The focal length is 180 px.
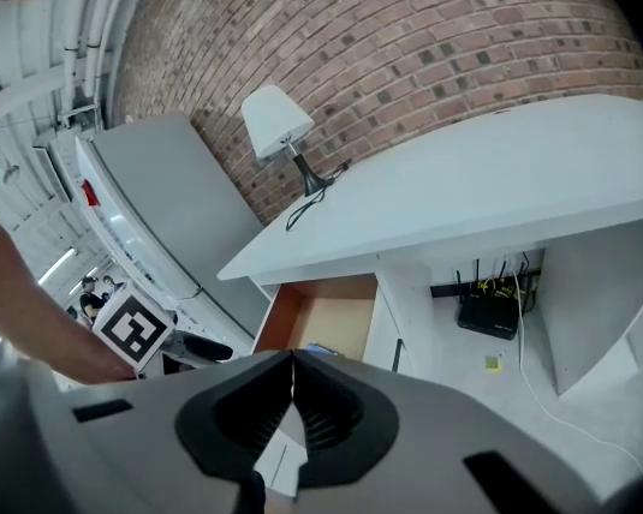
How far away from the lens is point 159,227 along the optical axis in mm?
542

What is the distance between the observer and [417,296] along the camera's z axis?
0.489 meters

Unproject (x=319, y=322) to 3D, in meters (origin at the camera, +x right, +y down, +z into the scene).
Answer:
(-0.004, 0.173, 0.463)

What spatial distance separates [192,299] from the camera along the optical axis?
64.6 centimetres

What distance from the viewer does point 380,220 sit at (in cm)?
19.1

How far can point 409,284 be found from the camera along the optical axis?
408 millimetres

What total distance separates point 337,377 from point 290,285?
1.465ft

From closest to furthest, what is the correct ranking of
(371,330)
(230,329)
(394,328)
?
(371,330)
(394,328)
(230,329)

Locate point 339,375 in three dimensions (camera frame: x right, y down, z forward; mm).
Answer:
(9, 50, 68)

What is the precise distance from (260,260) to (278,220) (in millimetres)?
265

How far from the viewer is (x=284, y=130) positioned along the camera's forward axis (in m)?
0.443

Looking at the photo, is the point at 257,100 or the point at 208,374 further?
the point at 257,100

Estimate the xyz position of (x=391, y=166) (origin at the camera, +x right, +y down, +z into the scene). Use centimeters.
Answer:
(15.3, -19.5, 36.6)

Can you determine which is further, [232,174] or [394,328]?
[232,174]

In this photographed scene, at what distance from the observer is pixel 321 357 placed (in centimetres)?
8.9

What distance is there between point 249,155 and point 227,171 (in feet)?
0.683

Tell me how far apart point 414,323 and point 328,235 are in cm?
34.2

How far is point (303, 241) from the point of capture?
0.259 meters

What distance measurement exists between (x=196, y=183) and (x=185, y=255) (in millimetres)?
358

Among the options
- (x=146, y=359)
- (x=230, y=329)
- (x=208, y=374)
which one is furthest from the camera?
(x=230, y=329)

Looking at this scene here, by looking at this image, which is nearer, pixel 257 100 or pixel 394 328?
pixel 394 328

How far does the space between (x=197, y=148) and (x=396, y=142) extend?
917 mm

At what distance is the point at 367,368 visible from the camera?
75 mm
